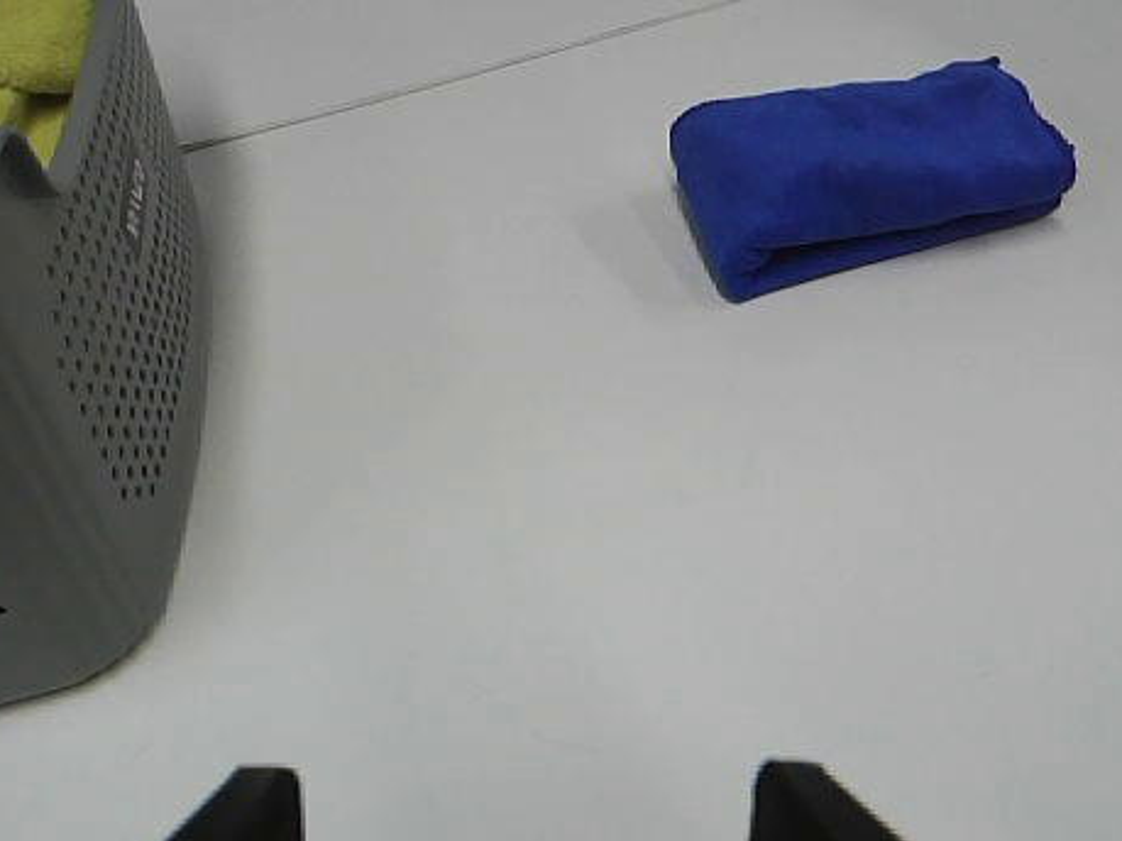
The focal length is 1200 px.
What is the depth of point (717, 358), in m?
0.53
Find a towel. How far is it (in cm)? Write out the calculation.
Position in the image: (805, 184)
Edge pixels: (692, 210), (1038, 114)
Span in the image = sqrt((1038 - 692)^2 + (210 - 114)^2) = 359 px
True span: about 16.0 cm
Depth = focal length * true span / span in the image = 1200 * 16.0 / 359 = 53.5 cm
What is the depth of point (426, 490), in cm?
50.2
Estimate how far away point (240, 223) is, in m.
0.64
